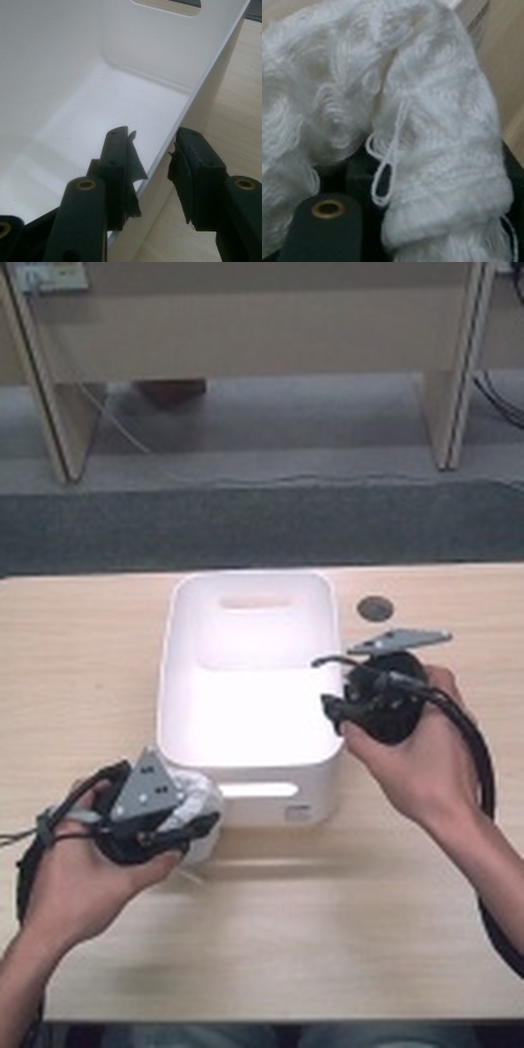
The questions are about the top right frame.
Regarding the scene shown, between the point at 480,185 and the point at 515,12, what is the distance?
0.736 feet

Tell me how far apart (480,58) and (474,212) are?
0.636ft

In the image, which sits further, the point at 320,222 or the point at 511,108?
the point at 511,108

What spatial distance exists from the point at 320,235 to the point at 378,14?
0.140ft

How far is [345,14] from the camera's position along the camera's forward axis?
8.1cm

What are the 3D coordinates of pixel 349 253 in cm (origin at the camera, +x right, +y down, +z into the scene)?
(-0.7, 1.8, 6.4)

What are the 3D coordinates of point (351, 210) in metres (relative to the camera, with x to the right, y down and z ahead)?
(-0.007, 0.014, 0.074)

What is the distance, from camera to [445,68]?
8.0cm

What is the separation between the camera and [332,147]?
0.289ft

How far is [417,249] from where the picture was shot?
0.072 m

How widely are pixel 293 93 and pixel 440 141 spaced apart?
0.099 ft

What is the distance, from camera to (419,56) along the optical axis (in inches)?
3.18

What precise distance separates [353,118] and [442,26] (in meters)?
0.026

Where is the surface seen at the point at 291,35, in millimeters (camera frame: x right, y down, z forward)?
(-20, -18, 79)

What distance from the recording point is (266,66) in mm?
79

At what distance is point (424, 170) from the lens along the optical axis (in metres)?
0.074

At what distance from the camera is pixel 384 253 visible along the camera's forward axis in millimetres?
78

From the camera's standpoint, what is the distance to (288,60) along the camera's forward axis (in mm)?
80

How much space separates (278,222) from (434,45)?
48 mm

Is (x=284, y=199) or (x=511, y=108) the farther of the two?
(x=511, y=108)

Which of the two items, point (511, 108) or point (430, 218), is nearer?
point (430, 218)
